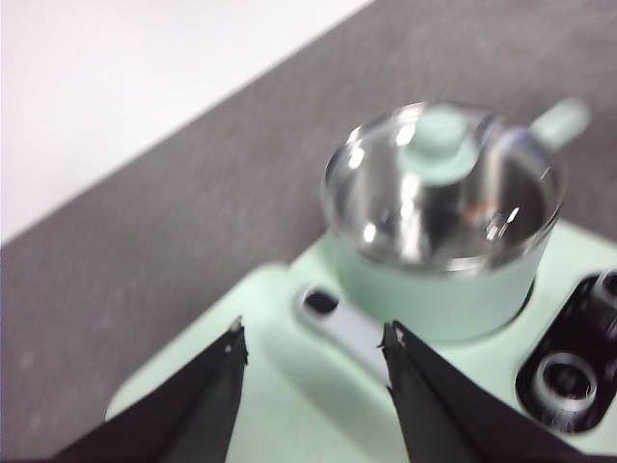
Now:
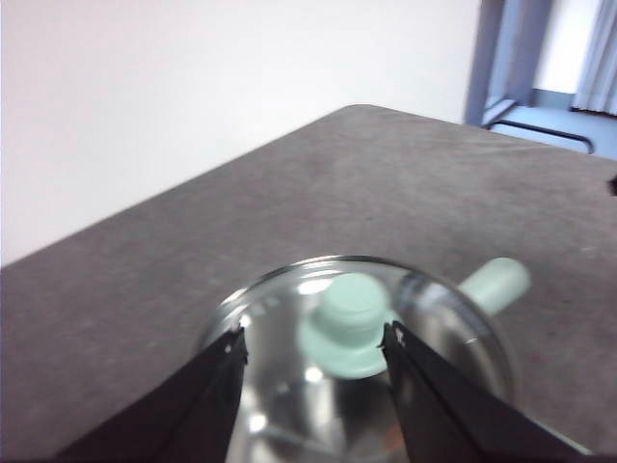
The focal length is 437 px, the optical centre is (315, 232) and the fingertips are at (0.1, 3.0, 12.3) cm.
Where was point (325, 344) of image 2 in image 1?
[421, 160]
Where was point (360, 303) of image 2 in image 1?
[446, 128]
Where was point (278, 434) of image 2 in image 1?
[383, 245]
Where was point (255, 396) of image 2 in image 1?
[367, 222]
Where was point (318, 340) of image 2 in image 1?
[416, 158]
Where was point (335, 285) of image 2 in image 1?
[425, 117]
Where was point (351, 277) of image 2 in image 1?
[437, 113]
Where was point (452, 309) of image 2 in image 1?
[520, 148]
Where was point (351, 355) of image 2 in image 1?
[442, 165]
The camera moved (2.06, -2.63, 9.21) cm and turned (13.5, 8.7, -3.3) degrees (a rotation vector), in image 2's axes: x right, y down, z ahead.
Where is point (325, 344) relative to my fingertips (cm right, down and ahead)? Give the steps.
In image 1: (421, 160)
Lens distortion: small
Corrected for the turn = (421, 160) rotated by (-13.5, -8.7, 3.3) degrees = (353, 268)
Shift in y = 268 − 344 = -76 px
Pixels from centre = 268 − 232 = 36 px
Depth = (focal length × move down − pixels from centre × move ahead) / shift = (437 × (-2.63) − 36 × 9.21) / (-76) = (-1149.31 − 331.56) / (-76) = -1480.87 / (-76) = 19.5 cm
Right of the camera = (x − centre x) × depth / focal length = (325 − 315) × 19.5 / 437 = 0.4 cm
Down from the camera = (y − centre y) × depth / focal length = (344 − 232) × 19.5 / 437 = 5.0 cm
From the fingertips = (right, down, depth) − fingertips = (0.4, 5.0, 19.5) − (0.1, 3.0, 12.3) = (0.3, 2.0, 7.2) cm
Between the fingers? no
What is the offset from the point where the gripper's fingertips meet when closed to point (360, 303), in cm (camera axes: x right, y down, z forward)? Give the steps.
In image 1: (446, 128)
Lens distortion: small
Corrected for the turn = (446, 128) rotated by (-13.5, -8.7, 3.3) degrees = (376, 240)
Shift in y = 240 − 303 = -63 px
Pixels from centre = 240 − 232 = 8 px
Depth = (focal length × move down − pixels from centre × move ahead) / shift = (437 × (-2.63) − 8 × 9.21) / (-63) = (-1149.31 − 73.68) / (-63) = -1222.99 / (-63) = 19.4 cm
Right of the camera = (x − centre x) × depth / focal length = (360 − 315) × 19.4 / 437 = 2.0 cm
Down from the camera = (y − centre y) × depth / focal length = (303 − 232) × 19.4 / 437 = 3.2 cm
From the fingertips = (right, down, depth) − fingertips = (2.0, 3.2, 19.4) − (0.1, 3.0, 12.3) = (1.9, 0.2, 7.1) cm
Between the fingers? no
